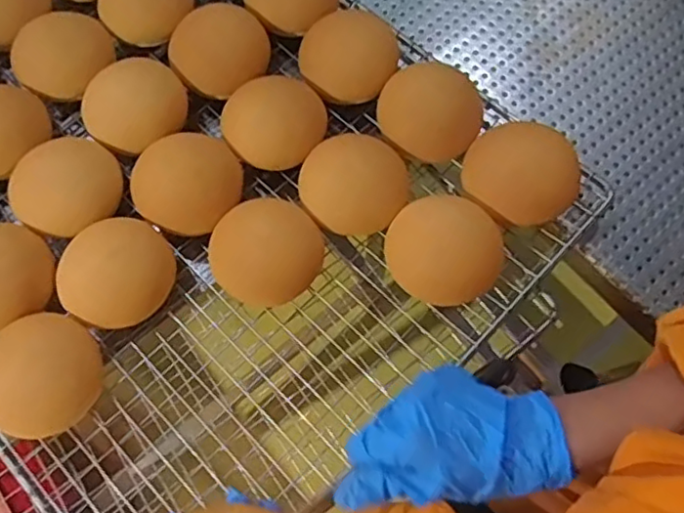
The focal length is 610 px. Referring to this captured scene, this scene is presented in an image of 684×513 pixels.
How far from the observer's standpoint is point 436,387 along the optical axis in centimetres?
37.4

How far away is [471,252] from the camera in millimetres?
527

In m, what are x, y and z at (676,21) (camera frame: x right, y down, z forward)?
(0.361, -0.253, 0.668)

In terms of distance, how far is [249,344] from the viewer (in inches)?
20.83

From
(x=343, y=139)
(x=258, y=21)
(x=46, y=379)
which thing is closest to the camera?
(x=46, y=379)

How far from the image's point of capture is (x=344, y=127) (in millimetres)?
618

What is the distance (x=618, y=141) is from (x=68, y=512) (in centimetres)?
60.4

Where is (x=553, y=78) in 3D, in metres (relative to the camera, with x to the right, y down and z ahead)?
(0.221, -0.186, 0.645)

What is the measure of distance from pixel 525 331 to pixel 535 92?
0.859 feet

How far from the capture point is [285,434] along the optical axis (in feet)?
1.651

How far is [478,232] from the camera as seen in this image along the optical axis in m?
0.531

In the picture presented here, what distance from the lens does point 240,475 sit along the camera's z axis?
49.1 centimetres

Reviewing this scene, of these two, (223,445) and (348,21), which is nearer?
(223,445)

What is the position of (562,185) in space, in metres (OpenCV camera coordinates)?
(0.192, -0.062, 0.539)

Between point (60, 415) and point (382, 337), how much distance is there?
0.273m

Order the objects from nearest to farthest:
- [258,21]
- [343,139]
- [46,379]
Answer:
1. [46,379]
2. [343,139]
3. [258,21]

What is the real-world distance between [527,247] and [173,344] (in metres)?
0.323

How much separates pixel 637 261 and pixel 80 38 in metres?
0.576

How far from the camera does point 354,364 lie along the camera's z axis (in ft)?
1.710

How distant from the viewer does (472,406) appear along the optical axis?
1.187 feet

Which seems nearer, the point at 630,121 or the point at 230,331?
the point at 230,331

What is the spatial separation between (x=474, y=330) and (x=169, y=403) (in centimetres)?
26.7
